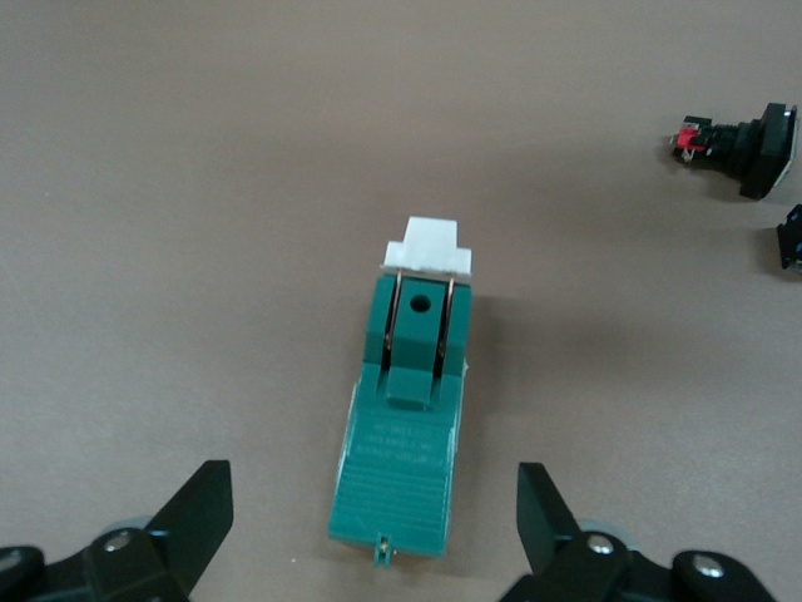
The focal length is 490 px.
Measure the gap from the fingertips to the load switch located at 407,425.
33 mm in a straight line.
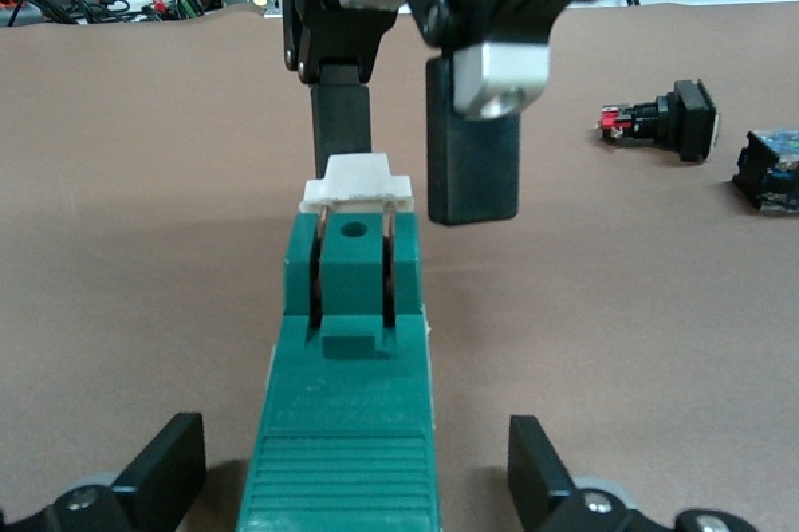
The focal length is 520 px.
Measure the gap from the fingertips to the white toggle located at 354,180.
89 mm in a straight line.
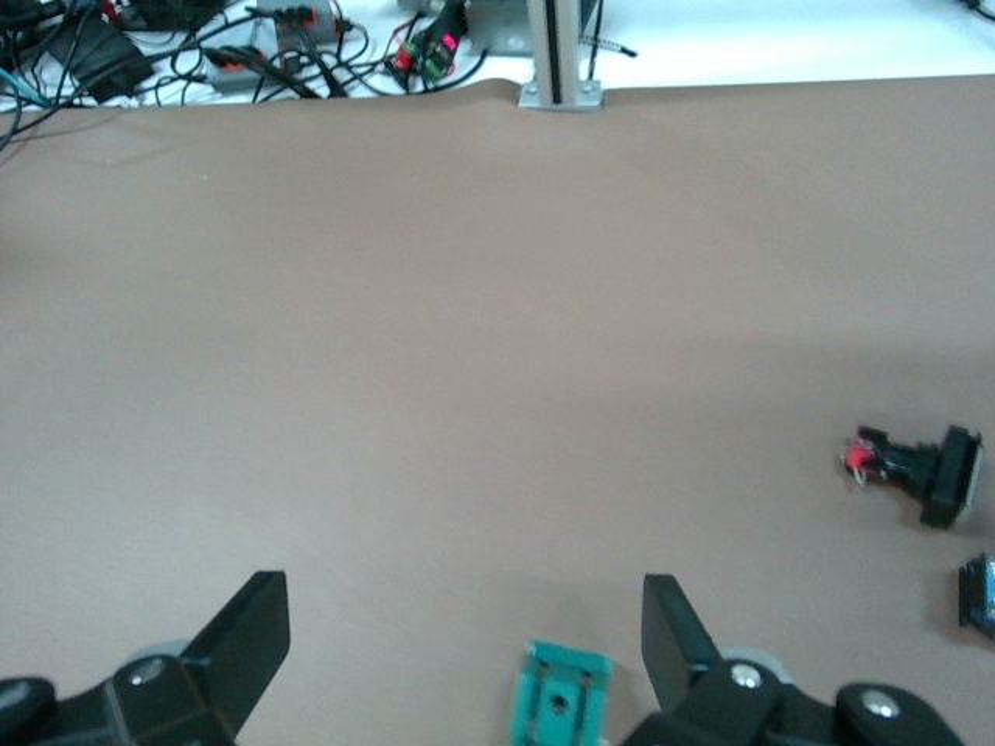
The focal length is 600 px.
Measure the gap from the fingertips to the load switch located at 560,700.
157 mm in a straight line.
